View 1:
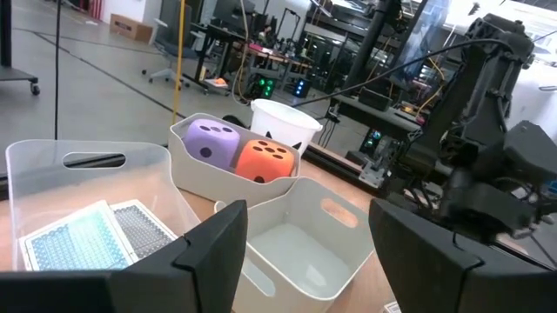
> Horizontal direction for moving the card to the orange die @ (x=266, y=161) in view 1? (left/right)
Right
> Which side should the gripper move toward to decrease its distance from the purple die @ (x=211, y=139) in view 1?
Left
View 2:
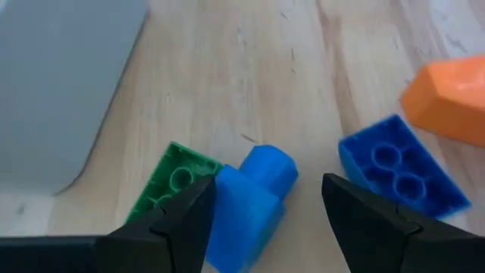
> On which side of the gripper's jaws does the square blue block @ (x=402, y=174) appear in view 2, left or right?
Right
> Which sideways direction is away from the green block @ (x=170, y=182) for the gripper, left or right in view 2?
Right
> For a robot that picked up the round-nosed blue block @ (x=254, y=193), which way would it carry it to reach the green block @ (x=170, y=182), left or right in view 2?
Left
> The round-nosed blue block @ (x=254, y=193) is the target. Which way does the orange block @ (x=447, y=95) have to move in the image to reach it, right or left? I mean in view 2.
Left
